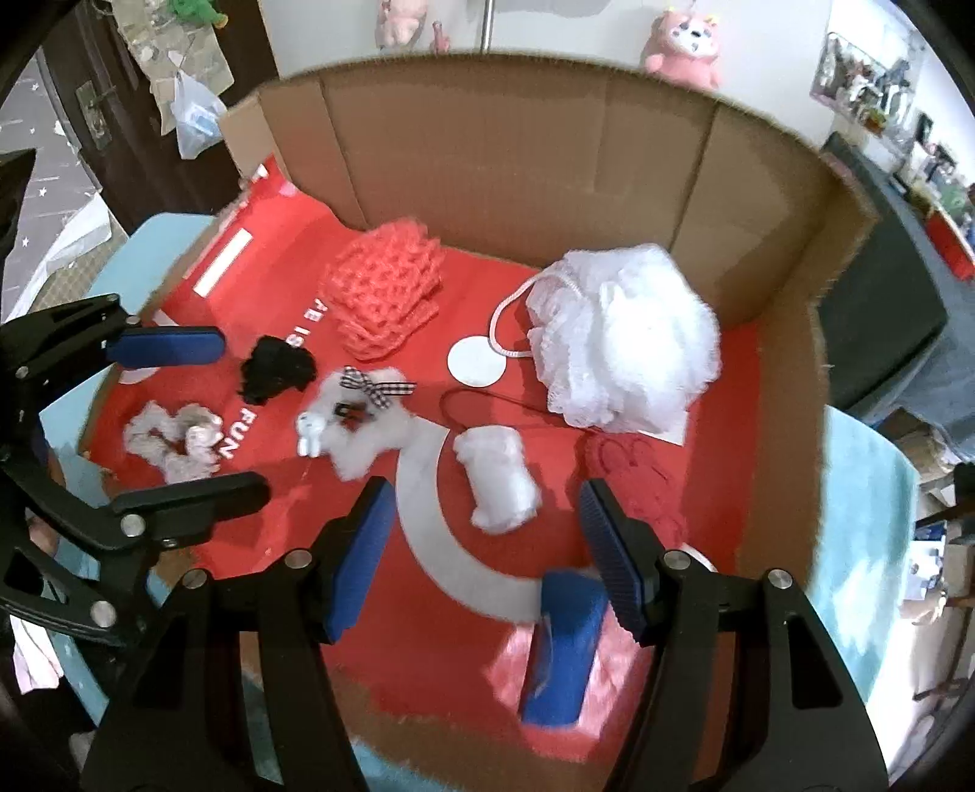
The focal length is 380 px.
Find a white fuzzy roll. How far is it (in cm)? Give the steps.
Pixel: (497, 482)
Edges: (485, 426), (511, 530)
Size in pixels = sqrt((511 - 485)^2 + (530 - 426)^2) = 107 px
True size ≈ 4.7 cm
Depth = focal length * true size / size in pixels = 380 * 4.7 / 107 = 16.7 cm
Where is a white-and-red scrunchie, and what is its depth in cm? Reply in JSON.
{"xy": [174, 442], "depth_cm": 16.8}
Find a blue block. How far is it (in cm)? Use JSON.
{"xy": [564, 652], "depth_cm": 12.2}
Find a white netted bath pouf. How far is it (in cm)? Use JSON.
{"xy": [628, 342], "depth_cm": 13.8}
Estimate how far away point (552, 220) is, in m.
0.192
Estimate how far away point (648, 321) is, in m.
0.135
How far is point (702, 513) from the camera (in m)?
0.152
